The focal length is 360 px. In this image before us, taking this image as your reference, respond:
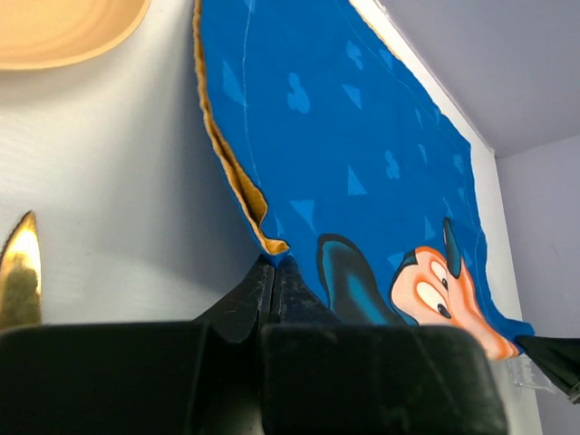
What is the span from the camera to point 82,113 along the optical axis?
18.0 cm

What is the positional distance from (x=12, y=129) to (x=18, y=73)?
0.029 metres

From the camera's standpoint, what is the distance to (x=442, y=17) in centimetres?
55.8

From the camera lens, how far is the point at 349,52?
0.402 m

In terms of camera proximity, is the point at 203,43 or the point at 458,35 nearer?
the point at 203,43

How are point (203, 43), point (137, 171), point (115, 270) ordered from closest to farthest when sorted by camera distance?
point (115, 270) → point (137, 171) → point (203, 43)

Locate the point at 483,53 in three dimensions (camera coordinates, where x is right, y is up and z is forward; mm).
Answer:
(336, 297, 617)

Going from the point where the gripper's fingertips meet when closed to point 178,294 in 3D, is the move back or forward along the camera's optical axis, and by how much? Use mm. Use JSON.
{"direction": "forward", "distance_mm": 45}

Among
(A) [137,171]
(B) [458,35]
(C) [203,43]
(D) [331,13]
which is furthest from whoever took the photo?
(B) [458,35]

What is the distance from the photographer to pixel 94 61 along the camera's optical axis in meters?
0.191

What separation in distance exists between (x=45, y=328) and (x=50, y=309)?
5.60 inches

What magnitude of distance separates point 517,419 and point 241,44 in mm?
657

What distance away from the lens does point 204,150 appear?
230mm

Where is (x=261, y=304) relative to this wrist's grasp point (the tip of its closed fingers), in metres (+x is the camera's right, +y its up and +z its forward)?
(-0.002, -0.005, -0.057)

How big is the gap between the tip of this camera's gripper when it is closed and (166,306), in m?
0.077

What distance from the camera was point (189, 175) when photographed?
8.57 inches

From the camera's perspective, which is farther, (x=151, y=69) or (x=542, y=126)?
(x=542, y=126)

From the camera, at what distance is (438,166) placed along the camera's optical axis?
519 mm

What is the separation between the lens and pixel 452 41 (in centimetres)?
59.7

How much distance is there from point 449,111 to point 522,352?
0.447 meters

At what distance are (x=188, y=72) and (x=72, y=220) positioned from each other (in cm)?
12.7

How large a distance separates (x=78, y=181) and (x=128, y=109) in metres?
0.053

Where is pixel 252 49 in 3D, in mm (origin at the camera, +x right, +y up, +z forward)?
(-32, 139, 282)

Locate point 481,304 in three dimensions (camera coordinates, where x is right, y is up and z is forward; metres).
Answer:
(0.272, -0.118, 0.507)

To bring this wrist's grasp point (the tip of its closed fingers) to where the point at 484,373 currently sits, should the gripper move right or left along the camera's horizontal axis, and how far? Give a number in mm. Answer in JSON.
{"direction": "right", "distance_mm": 23}

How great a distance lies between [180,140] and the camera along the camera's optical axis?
219 mm
